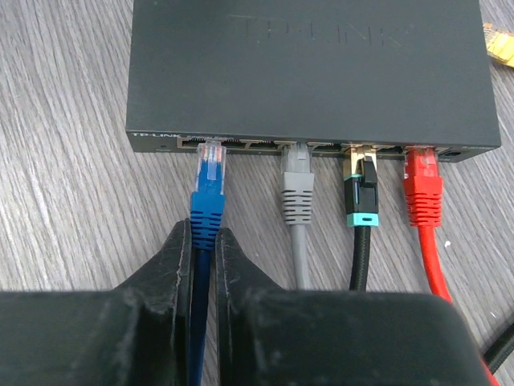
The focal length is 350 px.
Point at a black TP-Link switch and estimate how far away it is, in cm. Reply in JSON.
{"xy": [334, 74], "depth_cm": 14.6}
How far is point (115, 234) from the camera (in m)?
0.150
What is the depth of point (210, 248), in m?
0.132
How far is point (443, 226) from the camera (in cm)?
16.4
